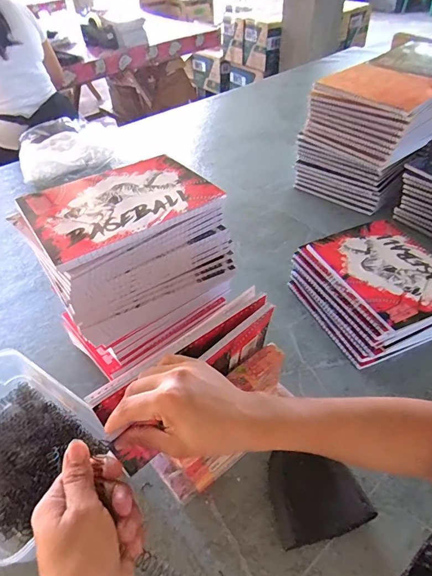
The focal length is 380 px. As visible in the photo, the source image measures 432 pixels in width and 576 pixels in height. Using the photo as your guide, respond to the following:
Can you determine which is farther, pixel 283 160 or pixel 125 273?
pixel 283 160

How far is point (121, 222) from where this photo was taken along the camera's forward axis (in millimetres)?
398

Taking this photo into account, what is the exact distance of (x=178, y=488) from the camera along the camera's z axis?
1.340 feet

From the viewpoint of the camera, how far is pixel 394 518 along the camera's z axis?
1.291 feet

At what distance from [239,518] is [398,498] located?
0.17 m

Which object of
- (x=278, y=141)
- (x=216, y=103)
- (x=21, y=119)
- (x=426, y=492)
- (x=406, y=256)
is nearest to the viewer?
(x=426, y=492)

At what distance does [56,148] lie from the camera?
103.9cm

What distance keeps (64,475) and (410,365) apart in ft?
1.52

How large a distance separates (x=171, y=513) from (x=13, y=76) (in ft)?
4.99

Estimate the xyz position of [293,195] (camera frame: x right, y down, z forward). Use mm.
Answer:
(179, -214, 884)

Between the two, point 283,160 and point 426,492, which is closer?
point 426,492

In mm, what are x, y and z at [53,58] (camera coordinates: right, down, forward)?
(-672, -946, 1598)

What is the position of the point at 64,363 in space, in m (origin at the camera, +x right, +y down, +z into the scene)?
(-0.228, 0.114, 0.564)

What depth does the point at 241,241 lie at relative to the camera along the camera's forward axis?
75.2 cm

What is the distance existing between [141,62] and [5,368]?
6.903ft

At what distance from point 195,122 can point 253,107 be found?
0.23 m

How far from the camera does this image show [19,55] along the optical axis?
4.588ft

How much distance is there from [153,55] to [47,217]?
6.807ft

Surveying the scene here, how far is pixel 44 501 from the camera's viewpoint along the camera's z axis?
25.4 centimetres

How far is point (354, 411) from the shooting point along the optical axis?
31.9cm

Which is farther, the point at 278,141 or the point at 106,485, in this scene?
the point at 278,141

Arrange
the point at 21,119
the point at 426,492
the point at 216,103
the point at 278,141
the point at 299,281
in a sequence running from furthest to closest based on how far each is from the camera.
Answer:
the point at 21,119, the point at 216,103, the point at 278,141, the point at 299,281, the point at 426,492

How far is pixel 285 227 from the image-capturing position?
773 millimetres
